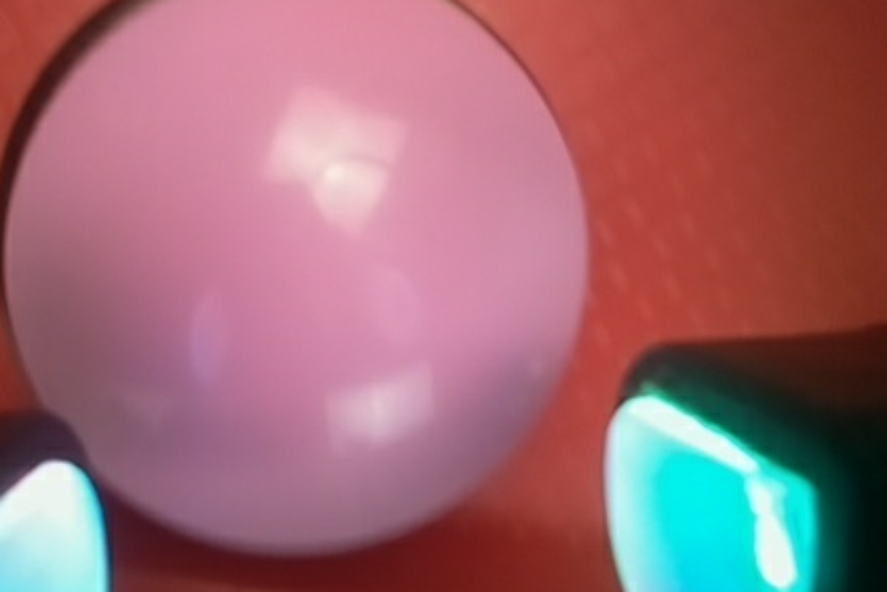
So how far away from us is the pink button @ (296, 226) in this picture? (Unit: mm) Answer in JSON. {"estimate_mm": 79}
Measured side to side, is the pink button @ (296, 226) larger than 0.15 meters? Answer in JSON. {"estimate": false}
